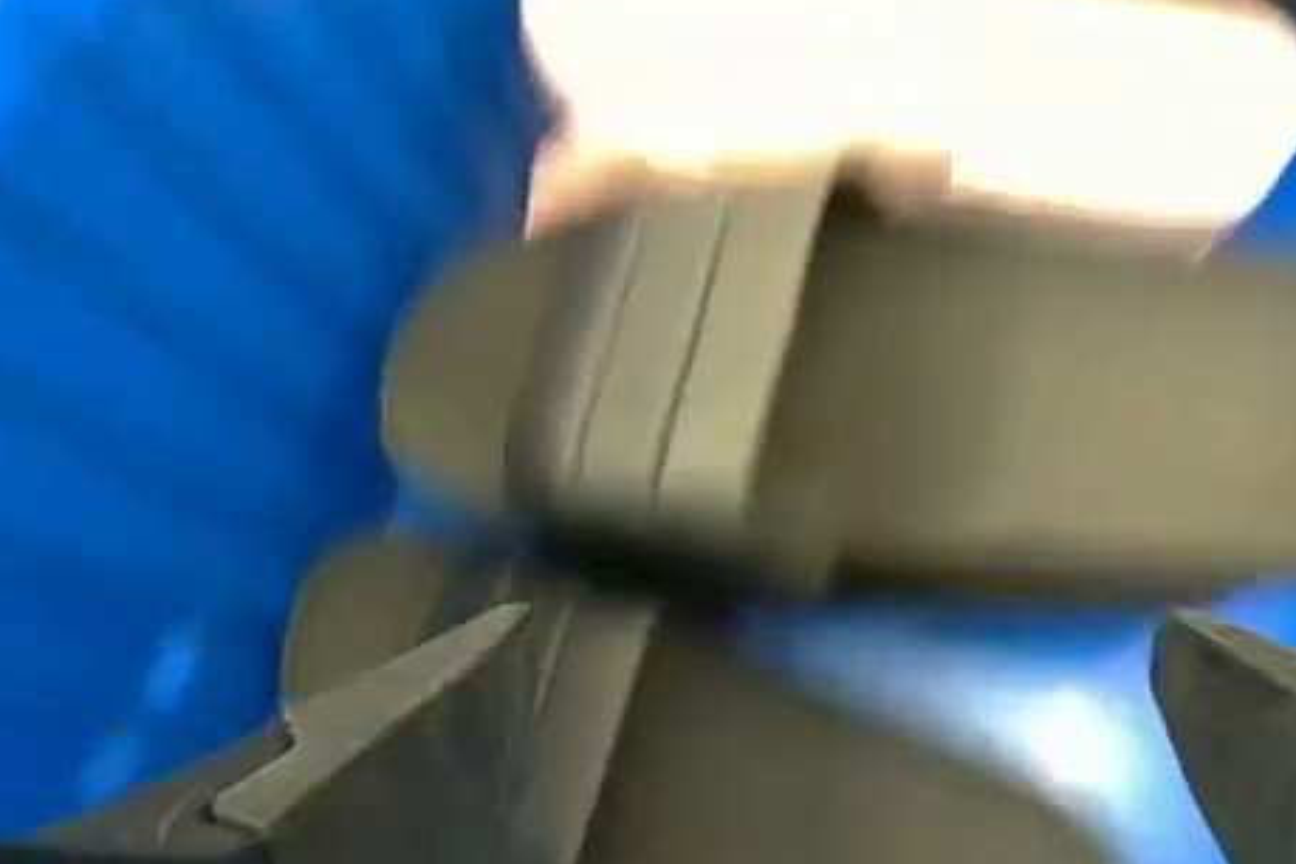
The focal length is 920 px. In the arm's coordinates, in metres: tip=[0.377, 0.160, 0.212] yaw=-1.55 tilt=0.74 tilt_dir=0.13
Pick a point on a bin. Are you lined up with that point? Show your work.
Bin: at (184, 153)
Where the gripper would land if lowered straight down: (864, 774)
Offset right in the picture ≈ -0.141 m
Offset up in the picture ≈ 0.117 m
Picture right, in the arm's axes = (cos(yaw), sin(yaw)) = (cos(-1.55), sin(-1.55)) = (0.021, -1.000)
Picture up, in the arm's axes = (-sin(yaw), cos(yaw)) = (1.000, 0.021)
Move = offset right × picture right + offset up × picture up = -0.141 × (0.021, -1.000) + 0.117 × (1.000, 0.021) = (0.114, 0.143) m
Goal = tip + move = (0.377, 0.160) + (0.114, 0.143) = (0.491, 0.303) m
Distance to move = √(0.114² + 0.143²) = 0.183 m
Lined up (within 0.02 m)? 0.183 ≥ 0.02, so no
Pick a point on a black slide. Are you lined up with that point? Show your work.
Black slide: at (794, 393)
Where the gripper would land if lowered straight down: (864, 774)
Offset right in the picture ≈ -0.014 m
Offset up in the picture ≈ 0.088 m
Picture right, in the arm's axes = (cos(yaw), sin(yaw)) = (cos(-1.55), sin(-1.55)) = (0.021, -1.000)
Picture up, in the arm's axes = (-sin(yaw), cos(yaw)) = (1.000, 0.021)
Move = offset right × picture right + offset up × picture up = -0.014 × (0.021, -1.000) + 0.088 × (1.000, 0.021) = (0.088, 0.016) m
Goal = tip + move = (0.377, 0.160) + (0.088, 0.016) = (0.465, 0.176) m
Distance to move = √(0.088² + 0.016²) = 0.089 m
Lined up (within 0.02 m)? 0.089 ≥ 0.02, so no
